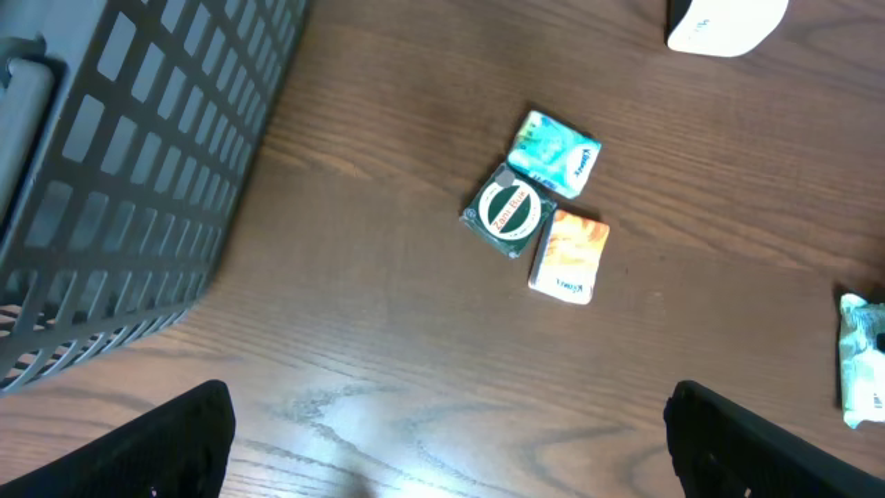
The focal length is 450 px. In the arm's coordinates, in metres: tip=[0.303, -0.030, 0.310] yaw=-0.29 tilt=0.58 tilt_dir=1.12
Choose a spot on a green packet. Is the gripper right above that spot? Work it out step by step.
Green packet: pixel (505, 215)
Where the gripper would land: (408, 324)
Offset right in the image ≈ 0.083 m
Offset up in the image ≈ 0.099 m
Image right, in the arm's axes = (cos(yaw), sin(yaw)) = (cos(-0.29), sin(-0.29)) = (0.958, -0.286)
Image up, in the arm's axes = (-sin(yaw), cos(yaw)) = (0.286, 0.958)
Move = offset right * image right + offset up * image up = 0.083 * (0.958, -0.286) + 0.099 * (0.286, 0.958) = (0.108, 0.071) m
New position = tip + move = (0.303, -0.030) + (0.108, 0.071) = (0.411, 0.041) m
Distance to move = sqrt(0.108^2 + 0.071^2) = 0.129 m
Lined up (within 0.02 m)? 0.129 >= 0.02, so no
